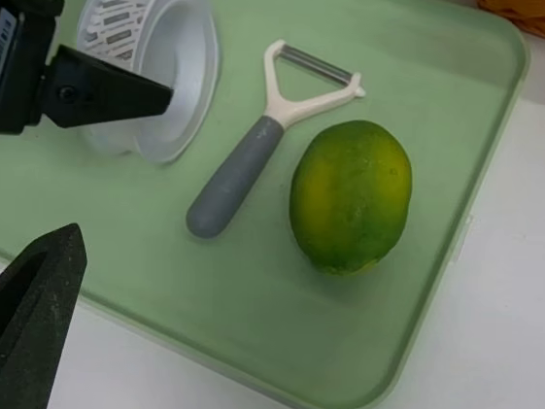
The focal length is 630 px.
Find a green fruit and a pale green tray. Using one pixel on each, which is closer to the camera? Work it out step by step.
Green fruit: pixel (352, 177), depth ≈ 31.3 cm
Pale green tray: pixel (304, 332), depth ≈ 35.7 cm
Depths: 31.3 < 35.7
Answer: green fruit
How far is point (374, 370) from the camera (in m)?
0.345
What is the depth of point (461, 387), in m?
0.337
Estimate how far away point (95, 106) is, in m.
0.269
